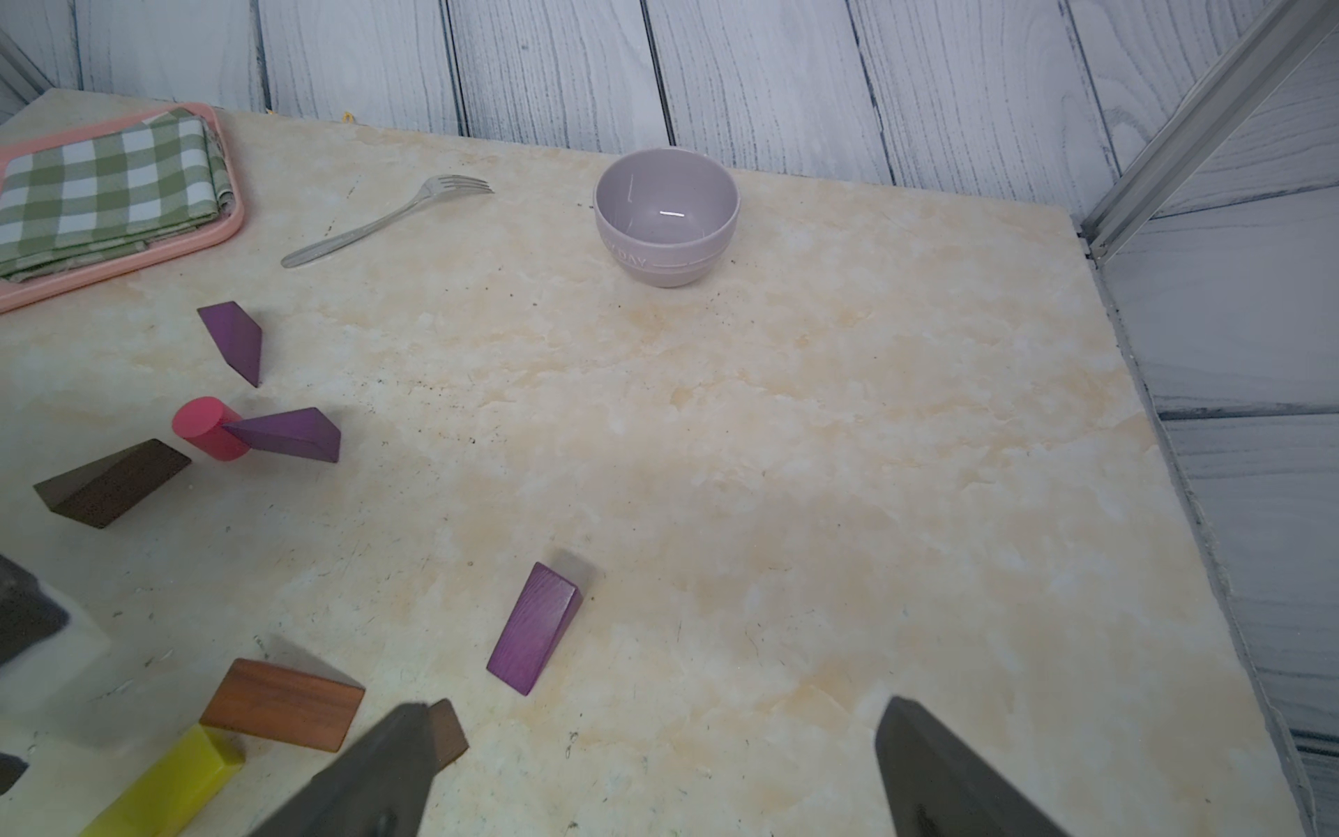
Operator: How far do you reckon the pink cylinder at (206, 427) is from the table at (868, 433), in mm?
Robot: 443 millimetres
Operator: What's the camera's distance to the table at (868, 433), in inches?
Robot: 13.4 inches
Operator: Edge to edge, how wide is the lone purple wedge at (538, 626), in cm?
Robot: 3.1 centimetres
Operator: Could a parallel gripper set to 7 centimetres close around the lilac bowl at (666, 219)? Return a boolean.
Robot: false
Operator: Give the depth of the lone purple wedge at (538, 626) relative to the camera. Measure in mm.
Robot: 264 millimetres
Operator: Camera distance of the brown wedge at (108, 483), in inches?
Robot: 11.3 inches
